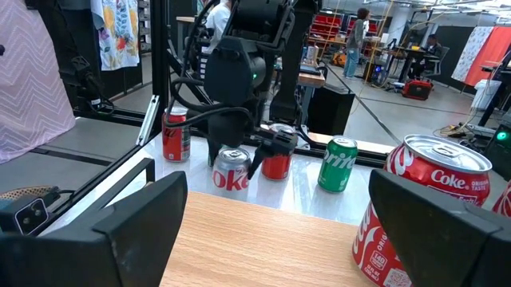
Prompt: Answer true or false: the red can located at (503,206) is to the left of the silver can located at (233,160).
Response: false

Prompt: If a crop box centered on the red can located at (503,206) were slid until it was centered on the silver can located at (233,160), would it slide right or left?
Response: left

